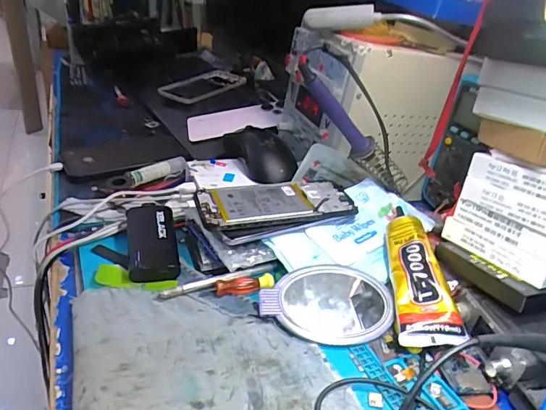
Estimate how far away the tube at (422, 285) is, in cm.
41.9
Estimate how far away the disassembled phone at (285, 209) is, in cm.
47.4
